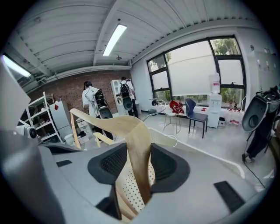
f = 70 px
<question>How much more remote from the camera is the spot at 188,77 than the spot at 106,53?</question>
<answer>roughly 0.30 m</answer>
<question>what depth is the spot at 141,84 at</question>
<answer>roughly 3.30 m</answer>
<question>Please verify whether the lens is less than 2 m from the spot at 113,74. Return a boolean.</question>
<answer>false</answer>
<question>For this image, determine the depth of the spot at 176,84.</question>
<answer>roughly 2.24 m</answer>
<question>what depth is the spot at 167,81 at</question>
<answer>roughly 2.50 m</answer>
